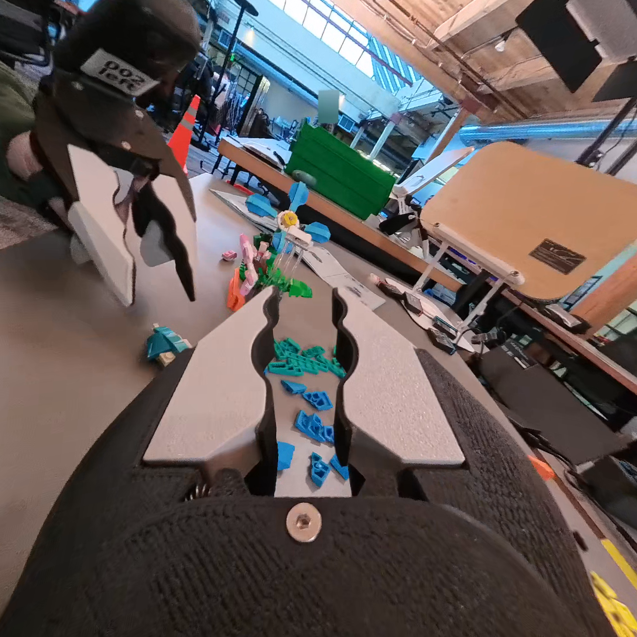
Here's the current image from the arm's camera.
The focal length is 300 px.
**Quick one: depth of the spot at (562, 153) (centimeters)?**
470.5 cm.

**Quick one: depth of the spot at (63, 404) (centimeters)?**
14.4 cm.

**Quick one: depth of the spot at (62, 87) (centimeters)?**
18.0 cm.

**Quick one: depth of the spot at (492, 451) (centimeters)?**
6.7 cm.

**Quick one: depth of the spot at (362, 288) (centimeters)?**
58.6 cm.

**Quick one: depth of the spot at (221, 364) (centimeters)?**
8.8 cm.

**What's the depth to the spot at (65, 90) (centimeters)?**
18.1 cm.

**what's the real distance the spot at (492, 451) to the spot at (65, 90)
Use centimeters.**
28.7 cm.

